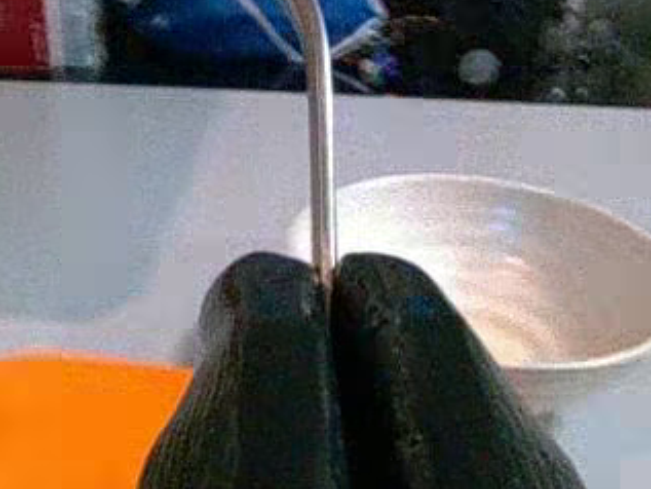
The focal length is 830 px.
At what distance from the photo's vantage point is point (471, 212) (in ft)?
1.30

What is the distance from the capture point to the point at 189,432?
6.8 centimetres

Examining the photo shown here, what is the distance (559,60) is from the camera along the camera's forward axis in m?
0.85

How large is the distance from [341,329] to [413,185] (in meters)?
0.31

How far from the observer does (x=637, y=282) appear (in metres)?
0.34

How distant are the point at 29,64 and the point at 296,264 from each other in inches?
29.32

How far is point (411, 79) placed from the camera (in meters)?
0.99

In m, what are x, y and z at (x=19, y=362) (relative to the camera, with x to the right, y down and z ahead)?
(-0.121, 0.047, 0.322)

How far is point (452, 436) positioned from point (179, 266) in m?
0.38

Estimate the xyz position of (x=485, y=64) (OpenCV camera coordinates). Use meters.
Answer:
(0.188, -0.214, 1.000)

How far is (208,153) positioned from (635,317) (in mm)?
335

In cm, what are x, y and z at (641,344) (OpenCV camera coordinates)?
(10.3, 3.2, 28.3)

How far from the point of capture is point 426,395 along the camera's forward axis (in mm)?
70

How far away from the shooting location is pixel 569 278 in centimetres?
36.9

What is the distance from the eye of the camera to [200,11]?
78.4cm

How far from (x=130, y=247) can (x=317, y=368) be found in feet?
1.29

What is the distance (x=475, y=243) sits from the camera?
39.2cm
